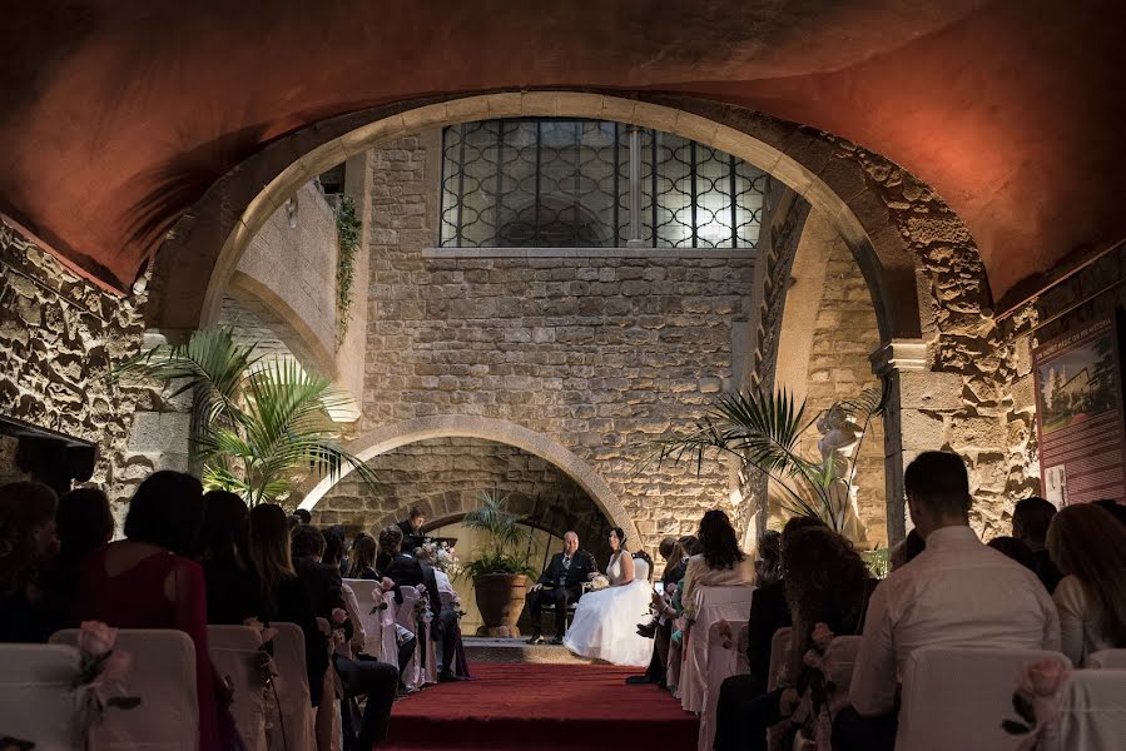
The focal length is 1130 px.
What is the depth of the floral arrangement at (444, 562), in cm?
882.8
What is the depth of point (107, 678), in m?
1.910
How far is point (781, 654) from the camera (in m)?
3.361
